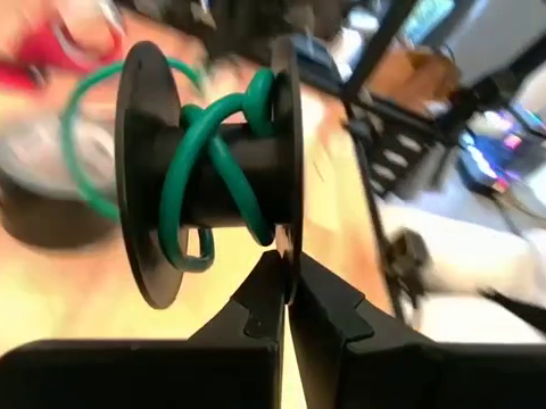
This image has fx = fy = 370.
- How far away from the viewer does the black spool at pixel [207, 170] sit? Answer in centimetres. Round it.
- The depth is 10 cm.
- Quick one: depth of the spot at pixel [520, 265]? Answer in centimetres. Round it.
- Maybe 76 cm.
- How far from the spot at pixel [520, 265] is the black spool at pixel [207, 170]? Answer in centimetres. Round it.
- Best guess: 84 cm.
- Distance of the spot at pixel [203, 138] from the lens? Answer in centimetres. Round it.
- Estimated at 10 cm.
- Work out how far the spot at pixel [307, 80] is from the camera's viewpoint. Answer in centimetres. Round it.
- About 79 cm from the camera.
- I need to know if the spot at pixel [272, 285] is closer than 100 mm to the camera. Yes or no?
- yes
